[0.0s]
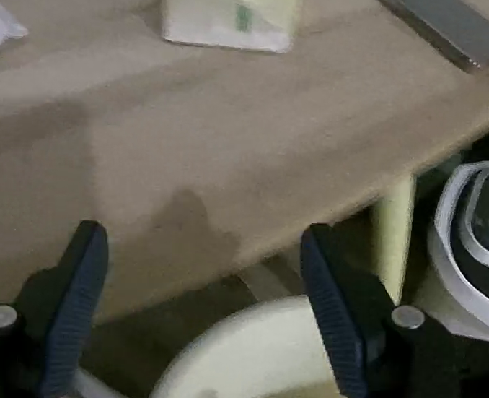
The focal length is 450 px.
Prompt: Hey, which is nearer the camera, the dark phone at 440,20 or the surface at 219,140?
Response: the surface at 219,140

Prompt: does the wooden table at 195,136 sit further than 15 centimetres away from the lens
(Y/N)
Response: Y

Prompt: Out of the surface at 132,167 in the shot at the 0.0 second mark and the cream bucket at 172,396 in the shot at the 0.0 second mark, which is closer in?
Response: the surface at 132,167 in the shot at the 0.0 second mark

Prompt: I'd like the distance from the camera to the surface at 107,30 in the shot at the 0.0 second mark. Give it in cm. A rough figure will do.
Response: approx. 33 centimetres

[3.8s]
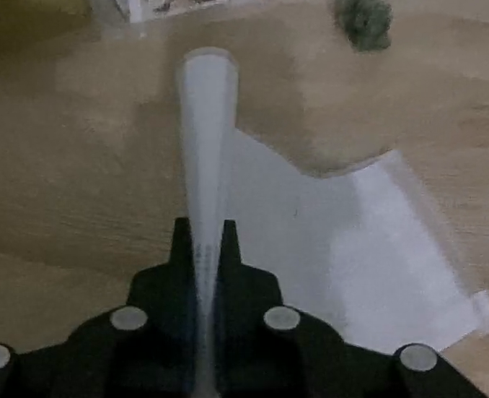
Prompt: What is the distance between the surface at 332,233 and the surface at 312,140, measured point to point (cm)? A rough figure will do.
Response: approx. 7 centimetres

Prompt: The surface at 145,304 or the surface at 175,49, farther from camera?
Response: the surface at 175,49

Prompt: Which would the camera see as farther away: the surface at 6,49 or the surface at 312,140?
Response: the surface at 6,49

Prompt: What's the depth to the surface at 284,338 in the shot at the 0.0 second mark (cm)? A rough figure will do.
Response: approx. 34 centimetres

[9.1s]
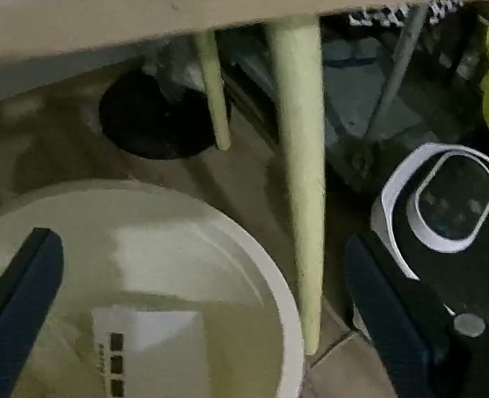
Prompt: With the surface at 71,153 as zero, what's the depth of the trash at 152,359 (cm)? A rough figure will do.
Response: approx. -75 centimetres

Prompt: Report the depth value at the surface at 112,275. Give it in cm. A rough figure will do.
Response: approx. 36 centimetres

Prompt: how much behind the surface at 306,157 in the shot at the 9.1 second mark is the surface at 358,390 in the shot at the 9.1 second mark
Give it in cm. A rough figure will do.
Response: approx. 33 centimetres

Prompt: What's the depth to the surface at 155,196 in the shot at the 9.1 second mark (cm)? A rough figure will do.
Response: approx. 30 centimetres

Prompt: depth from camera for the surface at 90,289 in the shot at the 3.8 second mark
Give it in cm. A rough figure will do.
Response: approx. 19 centimetres

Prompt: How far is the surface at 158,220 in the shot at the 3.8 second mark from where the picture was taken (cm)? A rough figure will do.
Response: approx. 22 centimetres

